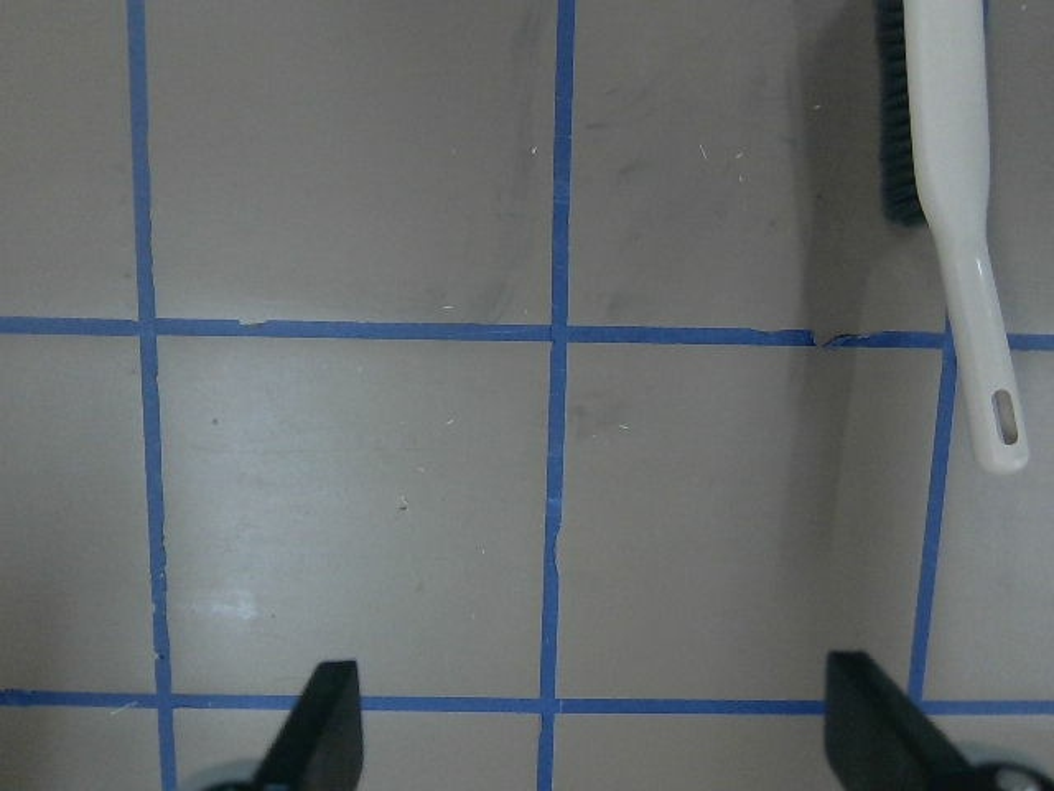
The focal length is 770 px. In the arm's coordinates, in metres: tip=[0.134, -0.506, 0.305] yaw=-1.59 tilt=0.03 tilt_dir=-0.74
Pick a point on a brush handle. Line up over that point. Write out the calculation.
Brush handle: pixel (942, 28)
Spot straight below the gripper: (543, 452)
Offset right in the image ≈ 0.206 m
Offset up in the image ≈ 0.223 m
Image right, in the arm's axes = (cos(yaw), sin(yaw)) = (cos(-1.59), sin(-1.59)) = (-0.019, -1.000)
Image up, in the arm's axes = (-sin(yaw), cos(yaw)) = (1.000, -0.019)
Move = offset right * image right + offset up * image up = 0.206 * (-0.019, -1.000) + 0.223 * (1.000, -0.019) = (0.219, -0.210) m
Goal = tip + move = (0.134, -0.506) + (0.219, -0.210) = (0.353, -0.716) m
Distance to move = sqrt(0.219^2 + (-0.210)^2) = 0.303 m
Lined up already (within 0.02 m)? 0.303 >= 0.02, so no
